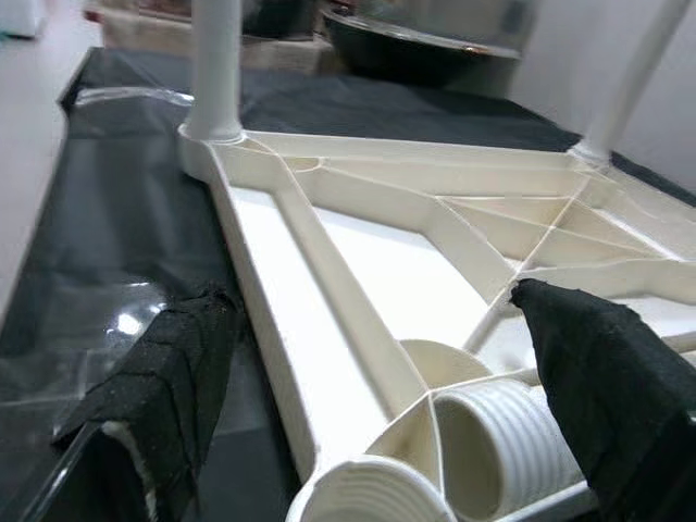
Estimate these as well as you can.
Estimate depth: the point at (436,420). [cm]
roughly 16.5 cm

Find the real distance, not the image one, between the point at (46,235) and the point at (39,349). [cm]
roughly 10.4 cm

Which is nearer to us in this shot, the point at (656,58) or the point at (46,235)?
the point at (46,235)

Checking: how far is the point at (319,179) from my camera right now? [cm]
roughly 35.6 cm

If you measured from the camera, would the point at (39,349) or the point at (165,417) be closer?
the point at (165,417)

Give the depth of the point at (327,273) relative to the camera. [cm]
roughly 27.3 cm

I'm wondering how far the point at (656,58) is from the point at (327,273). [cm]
roughly 50.1 cm

